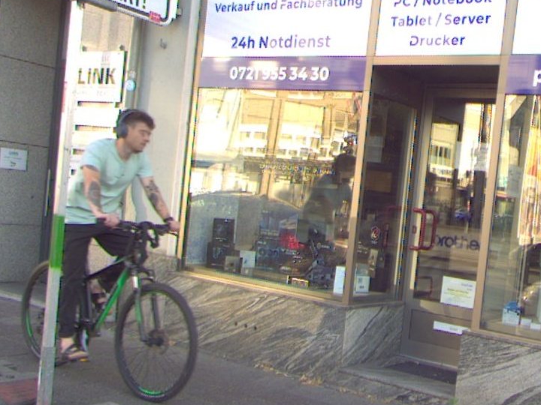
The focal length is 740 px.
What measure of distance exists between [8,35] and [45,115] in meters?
0.88

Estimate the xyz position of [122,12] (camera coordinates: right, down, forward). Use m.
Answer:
(-0.73, -0.93, 4.03)

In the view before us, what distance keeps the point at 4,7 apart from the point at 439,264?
17.8 feet

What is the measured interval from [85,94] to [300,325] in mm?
3232

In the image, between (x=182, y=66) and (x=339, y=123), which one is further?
(x=339, y=123)

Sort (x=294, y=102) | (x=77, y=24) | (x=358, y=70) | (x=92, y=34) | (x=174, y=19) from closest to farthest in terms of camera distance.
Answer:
(x=174, y=19) < (x=358, y=70) < (x=92, y=34) < (x=294, y=102) < (x=77, y=24)

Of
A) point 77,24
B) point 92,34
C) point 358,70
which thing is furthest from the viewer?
point 77,24

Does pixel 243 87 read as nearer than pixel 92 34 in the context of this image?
Yes

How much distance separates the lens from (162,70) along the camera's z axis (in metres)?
6.85

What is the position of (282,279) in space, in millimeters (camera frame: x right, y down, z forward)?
(118, 622, 6277)

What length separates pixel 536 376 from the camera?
4.39m

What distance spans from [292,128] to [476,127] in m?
4.20

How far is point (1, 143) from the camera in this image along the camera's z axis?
8.58 meters

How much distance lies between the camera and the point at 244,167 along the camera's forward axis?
714 centimetres

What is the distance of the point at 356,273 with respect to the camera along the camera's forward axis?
554 centimetres

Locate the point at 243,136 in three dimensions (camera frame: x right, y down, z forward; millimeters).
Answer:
(-219, -583, 7054)

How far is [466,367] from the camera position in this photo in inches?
221

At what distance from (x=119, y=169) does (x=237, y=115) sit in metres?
1.89

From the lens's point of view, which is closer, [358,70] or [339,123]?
[358,70]

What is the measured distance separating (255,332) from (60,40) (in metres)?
4.65

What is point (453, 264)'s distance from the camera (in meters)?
8.64

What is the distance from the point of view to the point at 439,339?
19.0 feet

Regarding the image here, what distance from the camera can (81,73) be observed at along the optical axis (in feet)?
24.2
